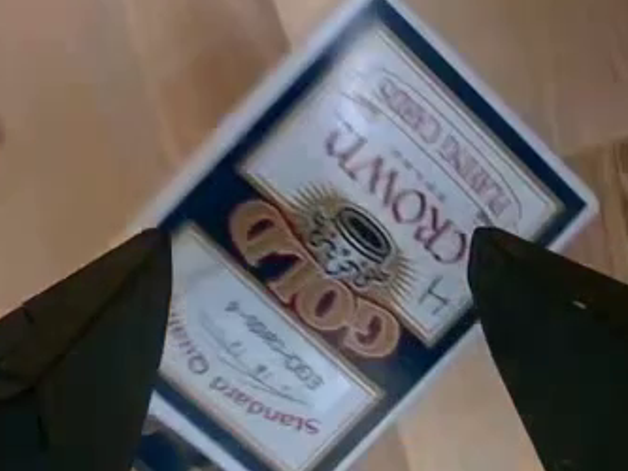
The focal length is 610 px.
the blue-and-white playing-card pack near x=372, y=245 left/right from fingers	1.2 cm right.
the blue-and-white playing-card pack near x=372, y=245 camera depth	13.9 cm.
